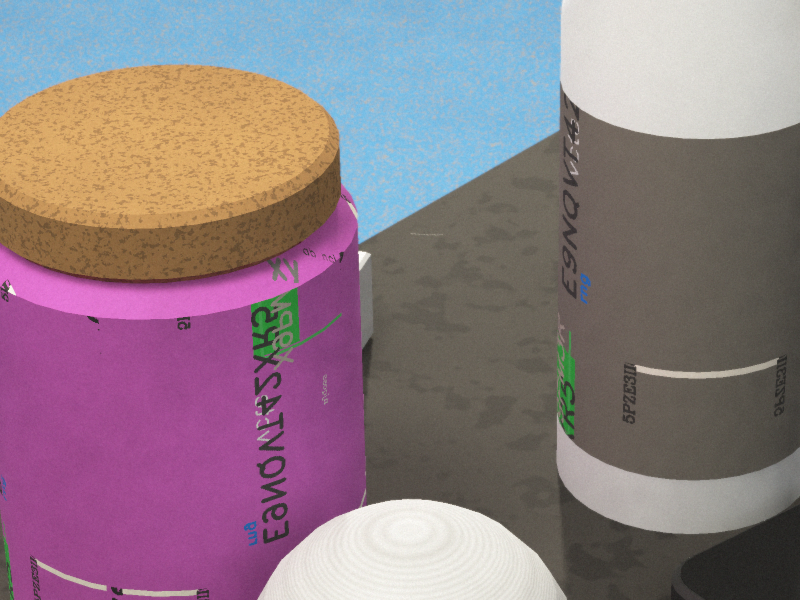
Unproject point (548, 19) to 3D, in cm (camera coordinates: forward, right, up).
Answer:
(245.0, 13.9, 26.2)

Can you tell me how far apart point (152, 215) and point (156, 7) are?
2.021m

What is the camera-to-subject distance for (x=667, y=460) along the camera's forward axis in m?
0.604

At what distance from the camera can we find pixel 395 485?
0.633 meters

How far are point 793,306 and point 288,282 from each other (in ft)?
0.448

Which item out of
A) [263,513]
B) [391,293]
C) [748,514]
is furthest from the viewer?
[391,293]

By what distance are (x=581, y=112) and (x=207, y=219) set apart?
0.112 meters

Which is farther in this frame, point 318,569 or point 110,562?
point 110,562

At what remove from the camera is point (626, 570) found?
1.971 feet

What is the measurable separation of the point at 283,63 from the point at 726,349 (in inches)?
71.23

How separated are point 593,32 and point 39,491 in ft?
0.504

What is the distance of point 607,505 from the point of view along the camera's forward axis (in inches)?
24.32

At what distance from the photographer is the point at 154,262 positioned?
1.643 feet

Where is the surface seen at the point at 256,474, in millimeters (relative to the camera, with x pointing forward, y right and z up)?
(526, -29, -35)

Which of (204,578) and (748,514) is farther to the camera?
(748,514)

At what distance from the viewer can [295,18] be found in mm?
2464

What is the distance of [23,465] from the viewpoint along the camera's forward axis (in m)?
0.535

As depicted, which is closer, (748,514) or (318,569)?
(318,569)

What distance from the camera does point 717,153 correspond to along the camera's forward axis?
22.22 inches

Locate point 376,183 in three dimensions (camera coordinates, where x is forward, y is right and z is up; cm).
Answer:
(216.2, -1.9, 9.6)

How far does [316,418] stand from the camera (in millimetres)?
531

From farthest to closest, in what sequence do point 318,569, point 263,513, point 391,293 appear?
point 391,293 → point 263,513 → point 318,569

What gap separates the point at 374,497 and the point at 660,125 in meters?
0.124
